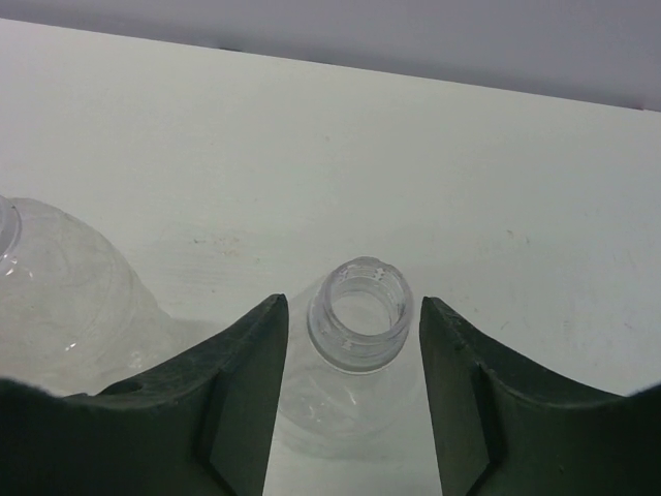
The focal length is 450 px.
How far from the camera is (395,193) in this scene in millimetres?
385

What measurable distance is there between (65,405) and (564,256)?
397mm

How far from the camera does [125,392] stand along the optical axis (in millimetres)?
72

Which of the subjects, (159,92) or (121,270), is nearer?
(121,270)

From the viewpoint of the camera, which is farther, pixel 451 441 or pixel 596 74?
pixel 596 74

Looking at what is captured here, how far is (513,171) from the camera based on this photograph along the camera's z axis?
40.5 cm

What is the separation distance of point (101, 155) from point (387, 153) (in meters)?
0.241

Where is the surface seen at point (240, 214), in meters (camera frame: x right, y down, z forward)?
(-0.072, -0.027, 0.367)

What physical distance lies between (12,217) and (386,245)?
26.2cm

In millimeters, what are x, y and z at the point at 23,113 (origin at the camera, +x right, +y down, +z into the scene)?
(-259, -114, 394)

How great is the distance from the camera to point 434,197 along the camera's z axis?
0.386m

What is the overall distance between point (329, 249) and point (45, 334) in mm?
217

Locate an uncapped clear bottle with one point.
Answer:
[359,305]

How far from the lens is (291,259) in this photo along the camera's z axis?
1.157 ft

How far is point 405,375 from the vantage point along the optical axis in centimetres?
32.0

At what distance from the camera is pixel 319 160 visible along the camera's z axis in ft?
1.294

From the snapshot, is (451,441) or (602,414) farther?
(451,441)

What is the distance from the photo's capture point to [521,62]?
0.426m
